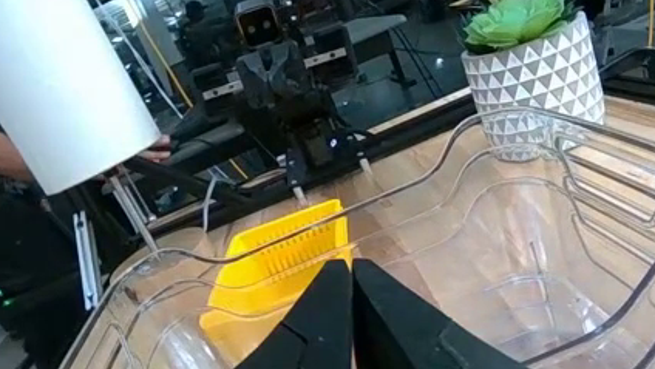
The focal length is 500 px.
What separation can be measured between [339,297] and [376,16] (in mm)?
1402

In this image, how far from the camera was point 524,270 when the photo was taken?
0.405 metres

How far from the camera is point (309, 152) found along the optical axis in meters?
0.764

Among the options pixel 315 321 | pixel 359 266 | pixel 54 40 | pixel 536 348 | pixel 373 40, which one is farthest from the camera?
pixel 373 40

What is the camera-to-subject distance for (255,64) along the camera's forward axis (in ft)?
1.859

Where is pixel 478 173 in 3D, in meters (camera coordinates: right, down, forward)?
(0.178, -0.012, 0.600)

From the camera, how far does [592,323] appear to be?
1.087 feet

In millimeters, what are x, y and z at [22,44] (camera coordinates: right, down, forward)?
(-325, -150, 517)

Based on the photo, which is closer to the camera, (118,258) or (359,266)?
(359,266)

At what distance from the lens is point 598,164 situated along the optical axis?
1.674 ft

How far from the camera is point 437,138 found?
767 millimetres

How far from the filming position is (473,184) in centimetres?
57.6

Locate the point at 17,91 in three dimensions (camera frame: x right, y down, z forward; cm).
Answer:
(-33.8, -10.1, 52.9)

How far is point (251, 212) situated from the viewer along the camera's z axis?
31.05 inches

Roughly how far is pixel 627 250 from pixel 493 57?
251 millimetres

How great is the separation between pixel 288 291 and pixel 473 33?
0.345 m

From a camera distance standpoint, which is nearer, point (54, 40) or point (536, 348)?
point (536, 348)

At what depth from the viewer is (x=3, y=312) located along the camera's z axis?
2.680 ft

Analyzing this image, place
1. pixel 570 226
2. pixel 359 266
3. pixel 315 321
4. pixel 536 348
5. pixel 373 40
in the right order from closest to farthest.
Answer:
pixel 315 321 < pixel 359 266 < pixel 536 348 < pixel 570 226 < pixel 373 40

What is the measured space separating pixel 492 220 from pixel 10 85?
0.526 metres

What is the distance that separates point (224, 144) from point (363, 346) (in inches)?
44.46

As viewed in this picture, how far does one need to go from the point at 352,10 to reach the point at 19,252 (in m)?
1.236

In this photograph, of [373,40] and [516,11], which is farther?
[373,40]
